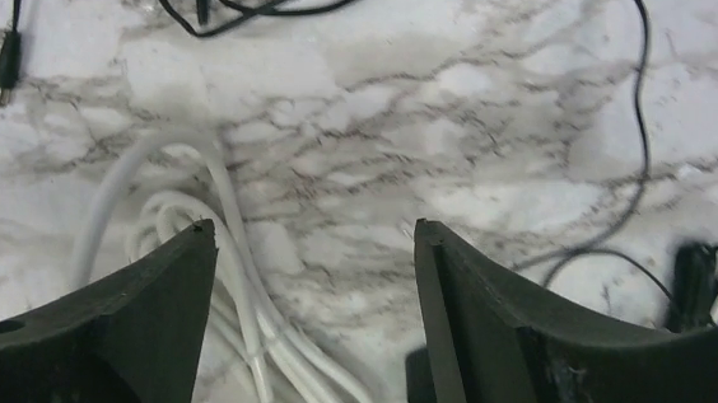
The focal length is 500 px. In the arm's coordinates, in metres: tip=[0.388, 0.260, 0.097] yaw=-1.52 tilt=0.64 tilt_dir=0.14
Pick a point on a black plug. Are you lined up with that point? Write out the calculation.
Black plug: at (8, 69)
Going straight down, the gripper lands at: (338, 168)
Error right in the image ≈ -0.144 m
Error up in the image ≈ 0.047 m
Image right, in the arm's axes = (cos(yaw), sin(yaw)) = (cos(-1.52), sin(-1.52)) = (0.051, -0.999)
Image up, in the arm's axes = (-sin(yaw), cos(yaw)) = (0.999, 0.051)
Move = error right · image right + error up · image up = -0.144 · (0.051, -0.999) + 0.047 · (0.999, 0.051) = (0.040, 0.146) m
New position = tip + move = (0.388, 0.260) + (0.040, 0.146) = (0.428, 0.406) m
Length of the move = √(0.040² + 0.146²) = 0.151 m
Lined up (within 0.02 m)? 0.151 ≥ 0.02, so no
